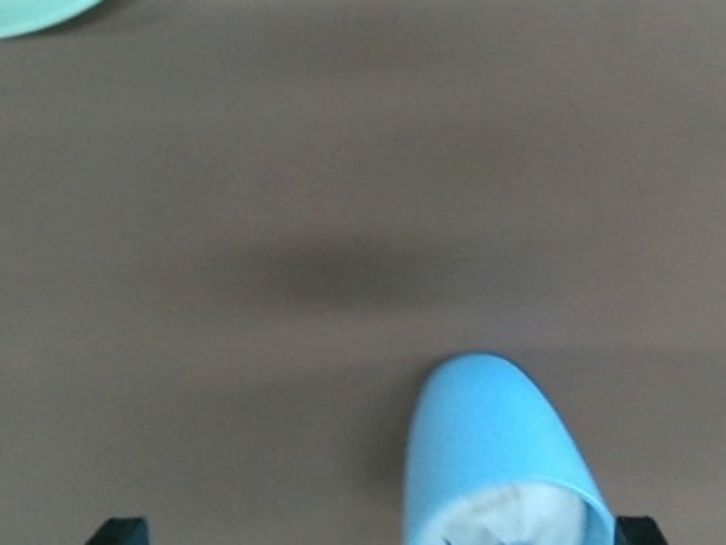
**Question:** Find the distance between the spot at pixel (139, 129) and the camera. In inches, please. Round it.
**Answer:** Depth: 13 in.

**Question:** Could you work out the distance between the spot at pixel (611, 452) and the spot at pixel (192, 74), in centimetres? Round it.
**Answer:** Approximately 27 cm.

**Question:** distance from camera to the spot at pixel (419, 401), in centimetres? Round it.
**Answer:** Depth: 36 cm.

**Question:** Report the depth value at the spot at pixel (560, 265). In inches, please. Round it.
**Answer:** I'd estimate 14 in.

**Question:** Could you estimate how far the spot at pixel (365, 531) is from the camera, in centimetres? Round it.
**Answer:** Somewhere near 41 cm.

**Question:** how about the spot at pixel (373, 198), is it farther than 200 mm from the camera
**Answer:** yep

